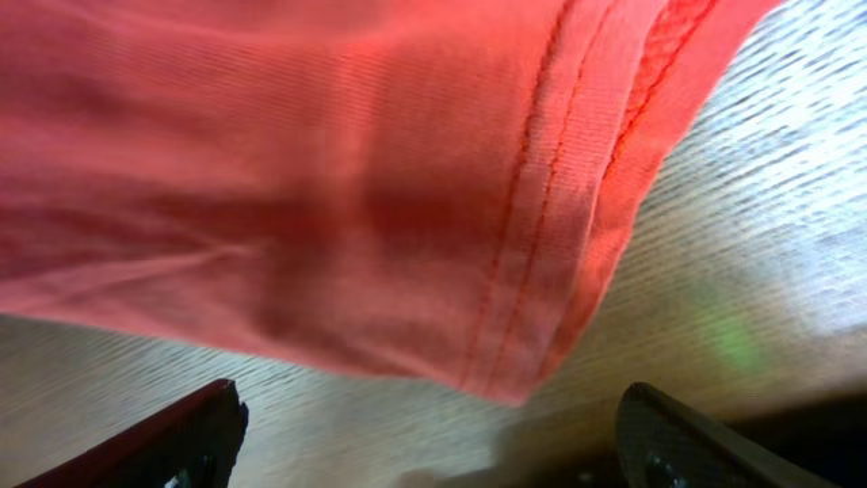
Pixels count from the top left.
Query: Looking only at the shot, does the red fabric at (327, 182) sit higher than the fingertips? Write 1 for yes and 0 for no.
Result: 1
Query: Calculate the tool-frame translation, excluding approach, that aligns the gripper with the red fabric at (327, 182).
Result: left: 0.020 m; up: 0.046 m
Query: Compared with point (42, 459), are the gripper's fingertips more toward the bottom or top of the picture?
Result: top
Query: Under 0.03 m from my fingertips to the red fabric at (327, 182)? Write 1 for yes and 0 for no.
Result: 0
